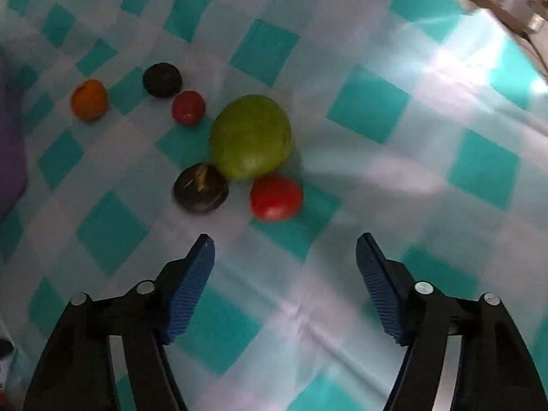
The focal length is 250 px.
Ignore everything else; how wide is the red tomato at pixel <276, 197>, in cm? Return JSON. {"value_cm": 3.7}
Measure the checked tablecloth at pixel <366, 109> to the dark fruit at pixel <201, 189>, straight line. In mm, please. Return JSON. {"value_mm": 141}
